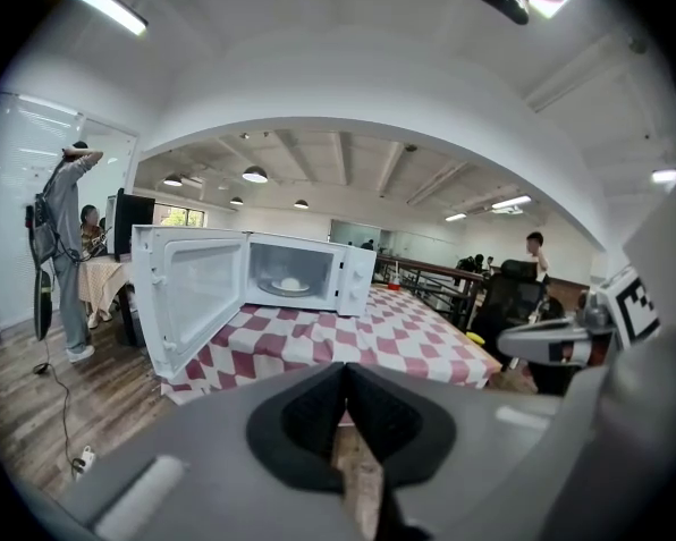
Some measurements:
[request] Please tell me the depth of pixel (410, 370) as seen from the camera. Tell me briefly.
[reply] Roughly 14.4 in from the viewpoint.
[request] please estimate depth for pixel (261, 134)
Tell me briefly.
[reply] Maybe 120.7 in.
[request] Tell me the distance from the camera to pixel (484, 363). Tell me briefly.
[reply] Roughly 15.6 in.
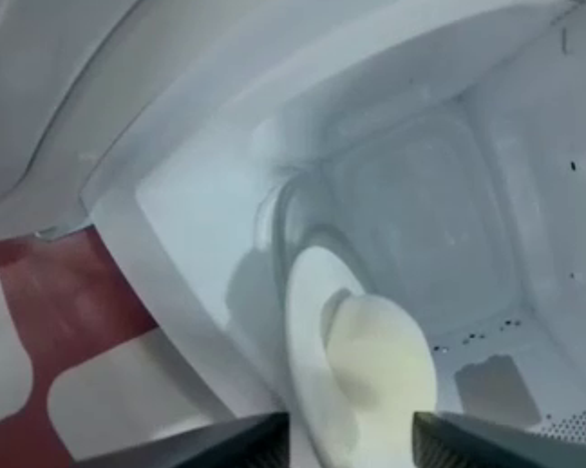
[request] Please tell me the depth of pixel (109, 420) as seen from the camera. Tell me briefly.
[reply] Roughly 3.3 in from the viewpoint.
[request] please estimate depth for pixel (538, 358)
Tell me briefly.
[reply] Maybe 7.8 in.
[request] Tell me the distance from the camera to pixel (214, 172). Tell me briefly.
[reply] Roughly 4.8 in.
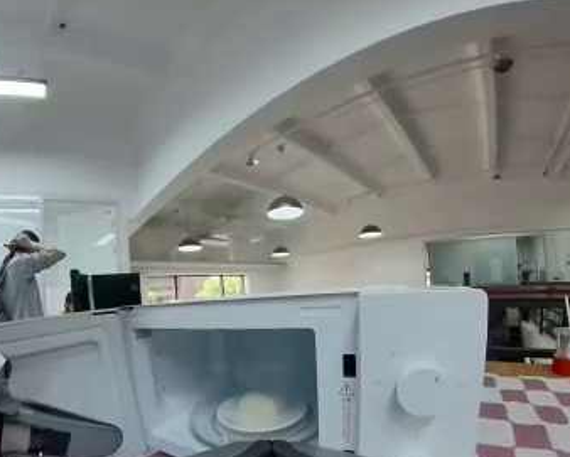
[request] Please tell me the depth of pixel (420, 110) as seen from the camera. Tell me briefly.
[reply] Roughly 148.4 in from the viewpoint.
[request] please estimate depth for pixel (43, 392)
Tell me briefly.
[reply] Maybe 7.8 in.
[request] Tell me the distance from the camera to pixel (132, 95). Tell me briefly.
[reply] Roughly 116.0 in.
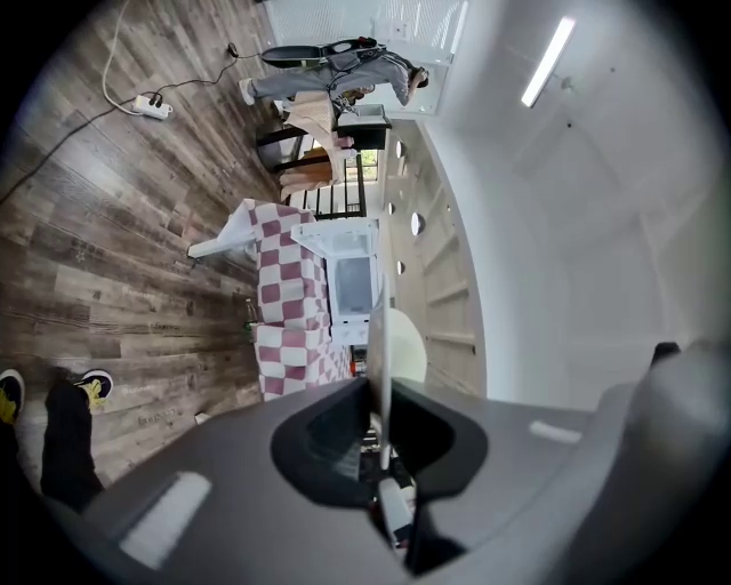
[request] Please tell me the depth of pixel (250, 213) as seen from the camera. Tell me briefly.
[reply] Roughly 24.4 in from the viewpoint.
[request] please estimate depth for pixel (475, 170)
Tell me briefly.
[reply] Maybe 81.6 in.
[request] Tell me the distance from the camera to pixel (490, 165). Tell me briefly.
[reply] Roughly 82.6 in.
